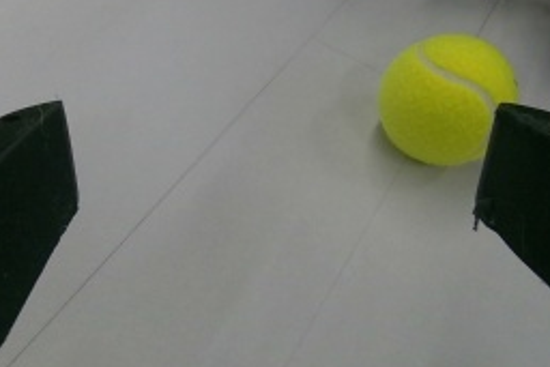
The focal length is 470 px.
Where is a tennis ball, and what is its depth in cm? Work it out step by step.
Location: (447, 84)
Edges: (409, 155), (478, 39)
Span in pixels = √((478 - 409)² + (155 - 39)²) = 135 px
True span ≈ 6.4 cm
Depth = focal length × true span / span in pixels = 470 × 6.4 / 135 = 22.3 cm
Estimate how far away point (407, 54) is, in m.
0.23
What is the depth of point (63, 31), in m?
0.29
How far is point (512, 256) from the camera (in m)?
0.23
